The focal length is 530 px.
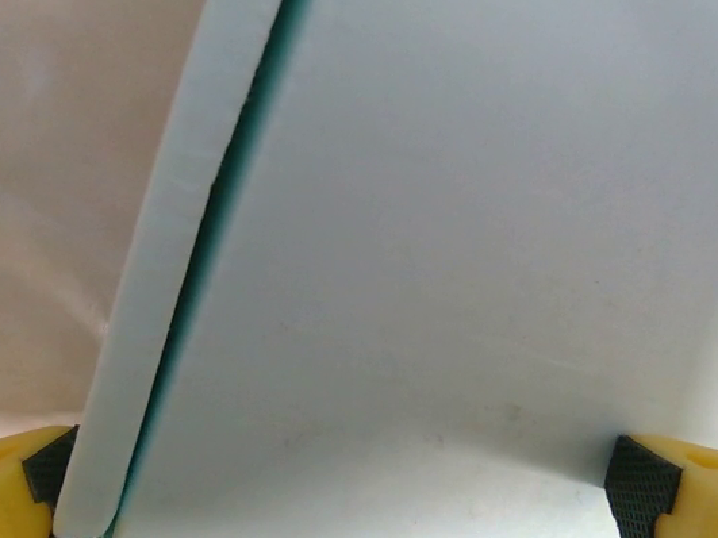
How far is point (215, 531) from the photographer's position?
0.080 metres

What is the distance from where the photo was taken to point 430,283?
0.268 ft

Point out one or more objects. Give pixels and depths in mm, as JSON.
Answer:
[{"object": "box panel", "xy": [464, 206], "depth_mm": 80}]

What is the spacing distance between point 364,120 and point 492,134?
20 millimetres

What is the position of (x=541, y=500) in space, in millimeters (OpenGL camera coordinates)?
(33, -42, -97)

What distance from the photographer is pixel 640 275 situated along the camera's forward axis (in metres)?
0.092

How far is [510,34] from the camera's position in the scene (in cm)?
7.5

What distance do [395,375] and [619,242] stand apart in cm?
4.4

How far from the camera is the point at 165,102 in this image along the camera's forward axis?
0.089m

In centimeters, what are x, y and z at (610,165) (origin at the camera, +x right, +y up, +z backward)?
(4.0, 1.7, -8.5)

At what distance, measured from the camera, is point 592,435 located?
9.7cm

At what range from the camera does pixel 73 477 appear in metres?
0.072

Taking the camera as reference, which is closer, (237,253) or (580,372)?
(237,253)

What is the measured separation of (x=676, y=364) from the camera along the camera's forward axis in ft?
0.323

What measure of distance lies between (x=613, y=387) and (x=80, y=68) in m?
0.105
